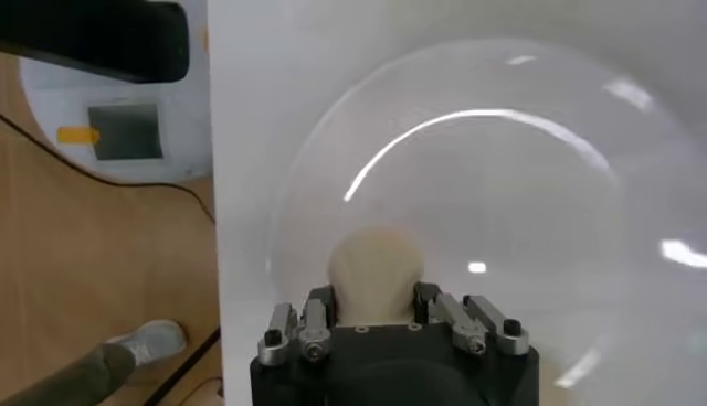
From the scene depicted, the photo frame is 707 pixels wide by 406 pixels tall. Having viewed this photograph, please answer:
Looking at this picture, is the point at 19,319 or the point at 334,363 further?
the point at 19,319

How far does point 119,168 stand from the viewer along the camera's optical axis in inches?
31.99

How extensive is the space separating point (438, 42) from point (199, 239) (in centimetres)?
95.8

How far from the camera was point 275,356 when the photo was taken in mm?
141

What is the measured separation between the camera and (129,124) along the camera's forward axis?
789mm

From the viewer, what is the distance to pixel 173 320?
1.07 meters

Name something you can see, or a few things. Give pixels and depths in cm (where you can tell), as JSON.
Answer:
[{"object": "white plate", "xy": [519, 209], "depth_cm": 26.8}, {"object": "cream baozi", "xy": [376, 268]}, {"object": "white bench", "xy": [249, 132], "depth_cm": 27.7}]

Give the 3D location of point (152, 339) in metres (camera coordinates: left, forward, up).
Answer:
(0.593, 1.051, -0.376)

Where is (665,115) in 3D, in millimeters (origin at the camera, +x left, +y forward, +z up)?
(-219, 255, 67)

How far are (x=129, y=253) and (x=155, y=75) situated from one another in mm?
564

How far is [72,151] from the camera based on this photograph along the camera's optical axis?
80.4cm

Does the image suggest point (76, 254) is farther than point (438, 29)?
Yes

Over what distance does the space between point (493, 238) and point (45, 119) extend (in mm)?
977

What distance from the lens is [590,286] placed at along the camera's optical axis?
269 mm

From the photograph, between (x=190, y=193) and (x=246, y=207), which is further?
(x=190, y=193)

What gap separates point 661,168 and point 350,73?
9.13 inches

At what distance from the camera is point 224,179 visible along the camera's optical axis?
280 millimetres

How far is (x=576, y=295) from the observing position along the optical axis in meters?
0.27
